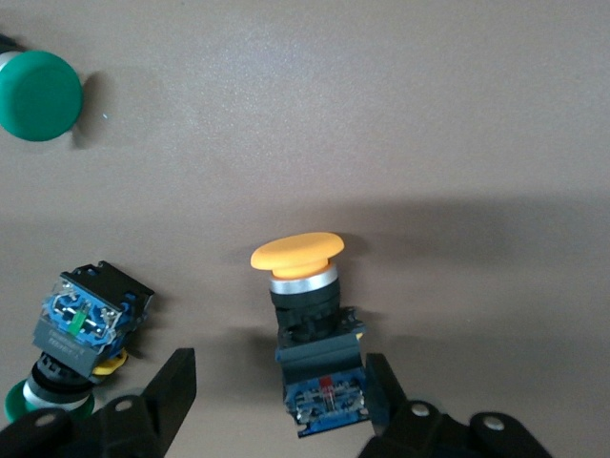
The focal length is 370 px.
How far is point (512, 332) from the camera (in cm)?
16.6
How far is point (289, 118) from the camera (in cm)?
16.4
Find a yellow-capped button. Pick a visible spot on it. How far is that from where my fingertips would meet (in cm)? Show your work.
Where the fingertips would meet: at (283, 364), depth ≈ 16.4 cm
Yellow-capped button: at (297, 257), depth ≈ 14.7 cm
Forward = object depth - fingertip depth = 14.7 - 16.4 = -1.7 cm
Right of the fingertips ≈ 0.7 cm
Down from the fingertips ≈ -4.9 cm
Total distance = sqrt(forward^2 + right^2 + down^2) = sqrt((-1.7)^2 + 0.7^2 + (-4.9)^2) = 5.2 cm
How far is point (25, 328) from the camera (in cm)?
20.3
